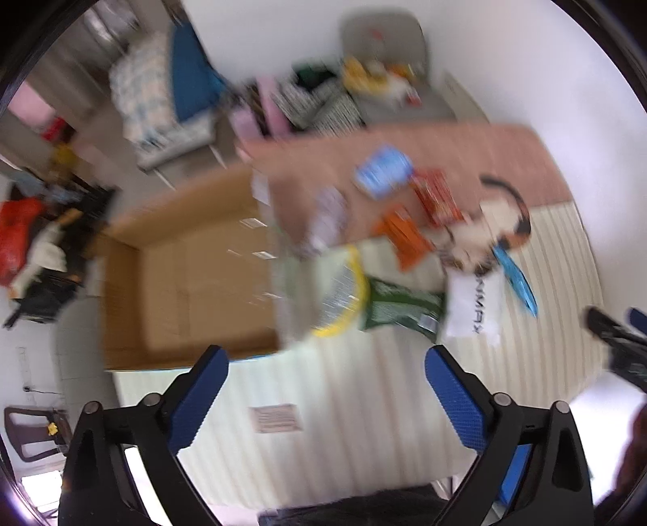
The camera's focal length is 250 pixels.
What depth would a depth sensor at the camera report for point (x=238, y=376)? 38.1cm.
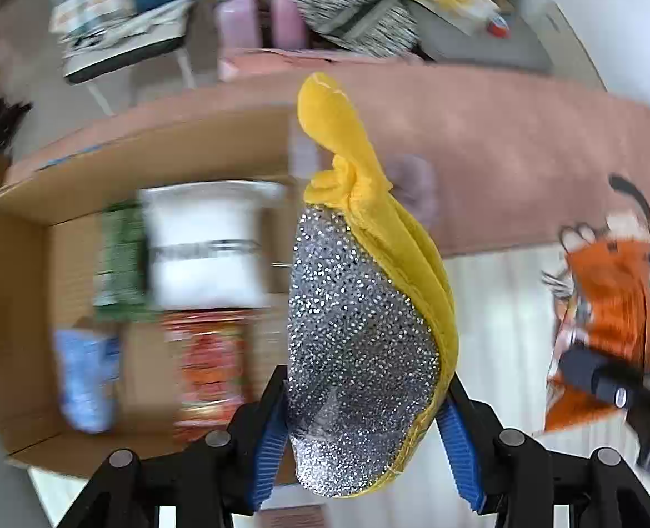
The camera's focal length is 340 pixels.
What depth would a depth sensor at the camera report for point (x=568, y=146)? 35.5cm.
